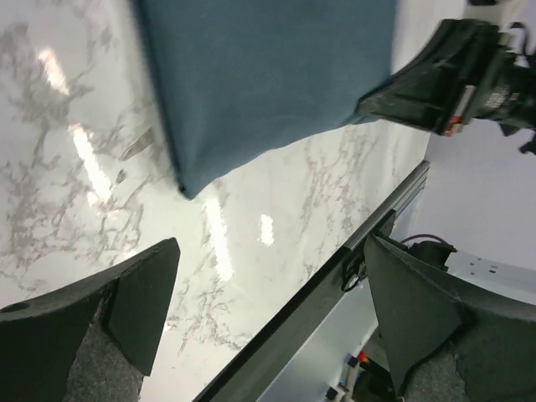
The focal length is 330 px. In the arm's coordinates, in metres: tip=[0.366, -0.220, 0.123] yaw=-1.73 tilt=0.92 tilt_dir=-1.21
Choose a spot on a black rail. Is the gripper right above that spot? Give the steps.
Black rail: at (311, 294)
Where the gripper would land: (149, 183)
Offset right in the image ~ 0.236 m
Offset up in the image ~ -0.273 m
Image right, in the arm's axes = (cos(yaw), sin(yaw)) = (cos(-1.73), sin(-1.73)) = (-0.159, -0.987)
Image up, in the arm's axes = (-sin(yaw), cos(yaw)) = (0.987, -0.159)
Move = offset right * image right + offset up * image up = 0.236 * (-0.159, -0.987) + (-0.273) * (0.987, -0.159) = (-0.307, -0.190) m
Goal = tip + move = (0.366, -0.220) + (-0.307, -0.190) = (0.059, -0.410) m
Distance to move = sqrt((-0.307)**2 + (-0.190)**2) = 0.361 m
Lined up (within 0.02 m)? 0.361 >= 0.02, so no
